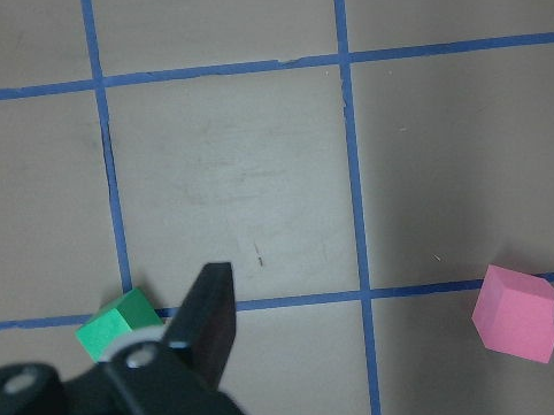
Which side of the pink cube at pixel (516, 302) is the inner side, facing the green cube at pixel (131, 312), in the image, left or right? Format: JSON

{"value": "left"}

In a 1x2 grid whose cells are indexed by decreasing x, which cell contains the pink cube at pixel (516, 302), column 0 or column 1? Format: JSON

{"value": "column 0"}

When the gripper slides sideways to push the green cube at pixel (131, 312), which side of the gripper trails, right or left, from the camera's view? Format: JSON

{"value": "right"}

